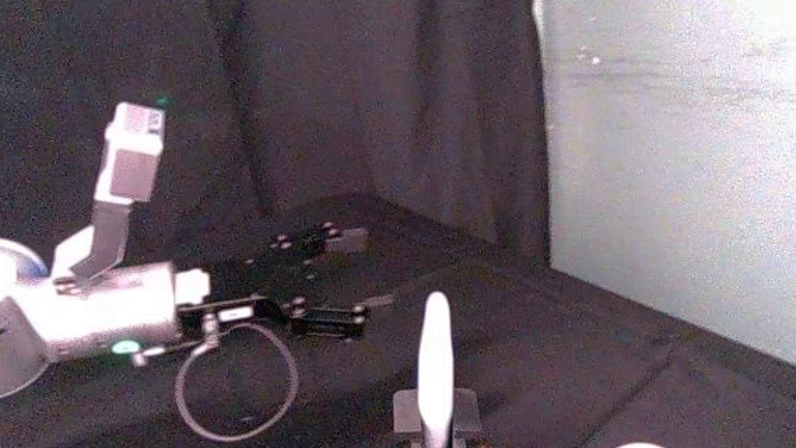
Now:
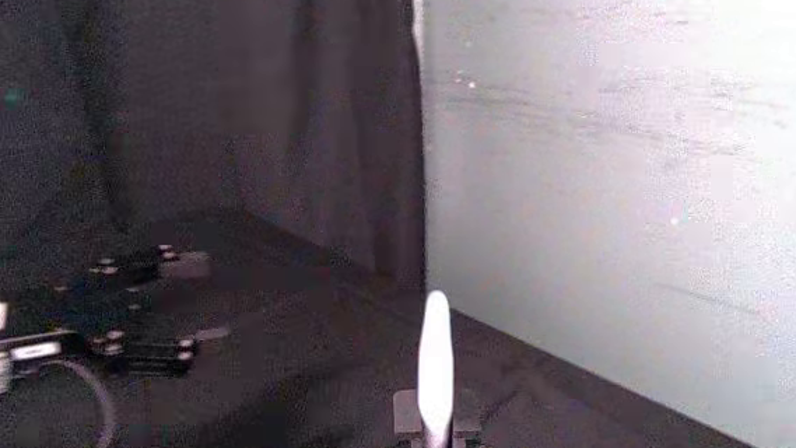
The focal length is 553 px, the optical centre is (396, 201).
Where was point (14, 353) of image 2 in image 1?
[220, 315]
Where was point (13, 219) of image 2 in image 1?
[179, 206]
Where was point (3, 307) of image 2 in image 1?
[207, 276]
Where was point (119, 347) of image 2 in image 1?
[303, 311]
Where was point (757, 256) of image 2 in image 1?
out of view
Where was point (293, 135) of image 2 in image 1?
[416, 119]
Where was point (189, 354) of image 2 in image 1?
[362, 319]
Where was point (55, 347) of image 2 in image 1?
[250, 311]
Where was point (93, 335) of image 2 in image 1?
[281, 300]
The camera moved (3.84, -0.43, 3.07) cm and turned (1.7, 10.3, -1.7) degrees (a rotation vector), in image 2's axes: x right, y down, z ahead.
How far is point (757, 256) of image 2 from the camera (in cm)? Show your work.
In image 1: out of view, so can't triangulate
Estimated depth ≈ 63.2 cm
